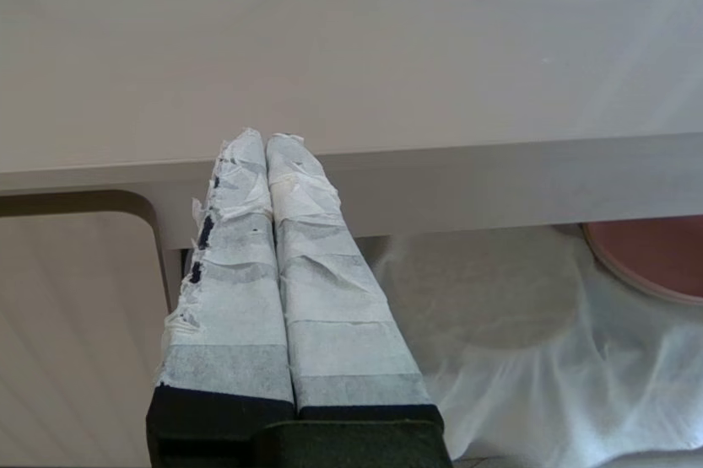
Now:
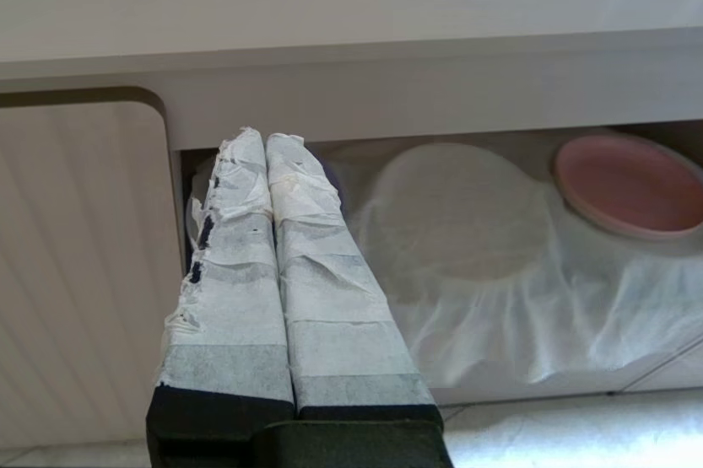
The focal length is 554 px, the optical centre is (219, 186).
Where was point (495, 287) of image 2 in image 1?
[522, 356]
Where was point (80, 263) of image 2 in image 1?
[64, 356]
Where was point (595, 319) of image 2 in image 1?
[631, 390]
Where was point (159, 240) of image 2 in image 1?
[151, 336]
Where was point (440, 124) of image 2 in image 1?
[477, 220]
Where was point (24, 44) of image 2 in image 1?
out of view
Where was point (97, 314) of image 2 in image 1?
[85, 399]
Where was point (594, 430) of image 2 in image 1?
out of view
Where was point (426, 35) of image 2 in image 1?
[469, 138]
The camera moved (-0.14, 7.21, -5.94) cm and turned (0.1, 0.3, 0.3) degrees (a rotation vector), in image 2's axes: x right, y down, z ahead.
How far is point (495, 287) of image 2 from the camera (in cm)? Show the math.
In image 1: (522, 356)
Lens distortion: small
With the camera's turn undone = (522, 356) rotated by (-0.1, -0.3, -0.3) degrees = (519, 355)
Parallax in y = 355 - 287 = 68 px
Pixels from centre = 355 - 186 = 169 px
Depth = (focal length * move down - pixels from centre * move ahead) / parallax = (554 * 7.21 - 169 * (-5.94)) / 68 = (3994.34 - (-1003.86)) / 68 = 4998.2 / 68 = 73.5 cm
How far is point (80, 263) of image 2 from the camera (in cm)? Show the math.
In image 1: (64, 356)
Lens distortion: small
With the camera's turn undone = (64, 356) rotated by (-0.1, -0.3, -0.3) degrees = (62, 358)
Parallax in y = 358 - 263 = 95 px
Pixels from centre = 358 - 186 = 172 px
Depth = (focal length * move down - pixels from centre * move ahead) / parallax = (554 * 7.21 - 172 * (-5.94)) / 95 = (3994.34 - (-1021.68)) / 95 = 5016.02 / 95 = 52.8 cm
